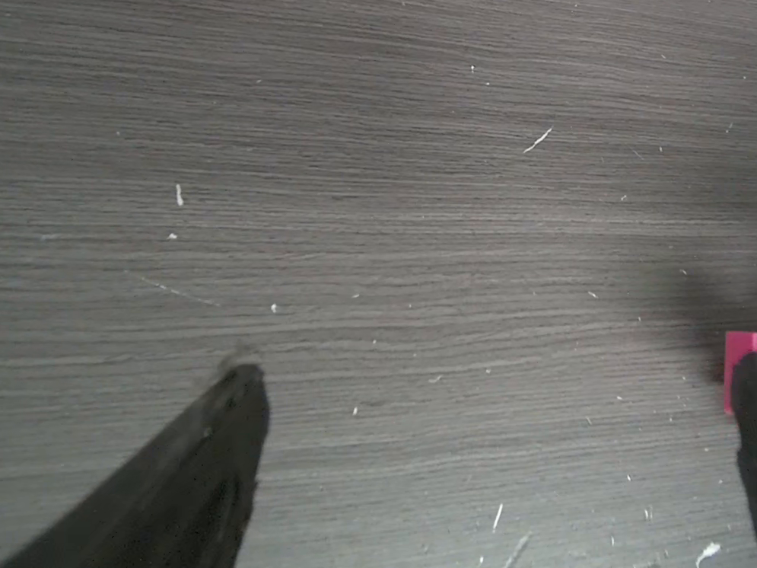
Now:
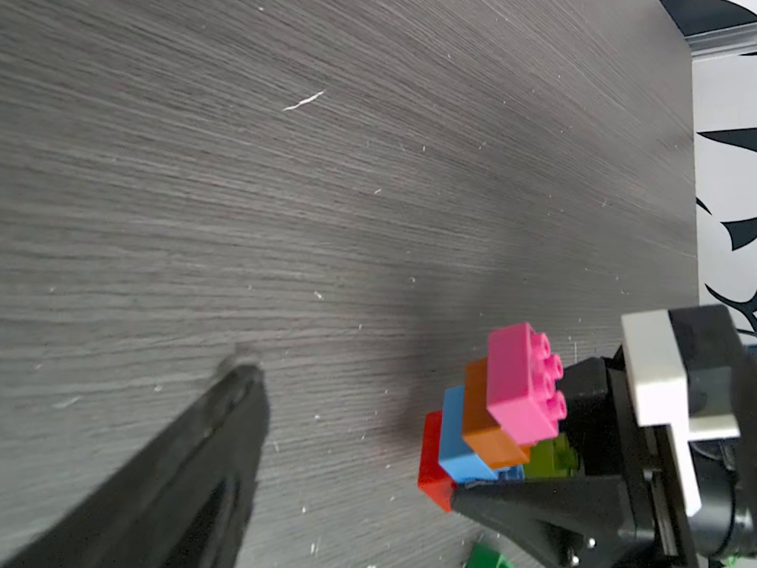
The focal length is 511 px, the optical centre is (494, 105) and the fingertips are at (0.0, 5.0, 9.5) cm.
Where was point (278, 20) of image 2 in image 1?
[502, 87]
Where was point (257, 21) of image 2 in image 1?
[487, 93]
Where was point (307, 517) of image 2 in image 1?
[633, 485]
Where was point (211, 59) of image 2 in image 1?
[464, 132]
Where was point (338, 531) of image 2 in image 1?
[669, 503]
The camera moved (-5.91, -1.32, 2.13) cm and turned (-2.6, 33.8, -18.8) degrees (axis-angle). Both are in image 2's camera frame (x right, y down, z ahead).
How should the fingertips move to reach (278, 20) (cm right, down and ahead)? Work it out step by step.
Same point in image 1: (502, 87)
Lens distortion: small
Corrected for the turn = (502, 87) rotated by (2.6, -33.8, 18.8) degrees = (181, 5)
Shift in x = 181 - 278 = -97 px
Pixels from centre = 181 - 494 = -313 px
Depth = (focal length * move right - pixels from centre * move ahead) / shift = (511 * (-5.91) - (-313) * 2.13) / (-97) = (-3020.01 - (-666.69)) / (-97) = -2353.32 / (-97) = 24.3 cm
Right of the camera ≈ -10.3 cm
Down from the camera ≈ -3.8 cm
Offset = (right, down, depth) - fingertips = (-10.3, -3.8, 24.3) - (0.0, 5.0, 9.5) = (-10.3, -8.8, 14.8) cm
Between the fingers? no
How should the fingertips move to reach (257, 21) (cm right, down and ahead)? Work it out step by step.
Same point in image 1: (487, 93)
Lens distortion: small
Corrected for the turn = (487, 93) rotated by (2.6, -33.8, 18.8) degrees = (158, 5)
Shift in x = 158 - 257 = -99 px
Pixels from centre = 158 - 494 = -336 px
Depth = (focal length * move right - pixels from centre * move ahead) / shift = (511 * (-5.91) - (-336) * 2.13) / (-99) = (-3020.01 - (-715.68)) / (-99) = -2304.33 / (-99) = 23.3 cm
Right of the camera ≈ -10.8 cm
Down from the camera ≈ -3.6 cm
Offset = (right, down, depth) - fingertips = (-10.8, -3.6, 23.3) - (0.0, 5.0, 9.5) = (-10.8, -8.6, 13.8) cm
Between the fingers? no
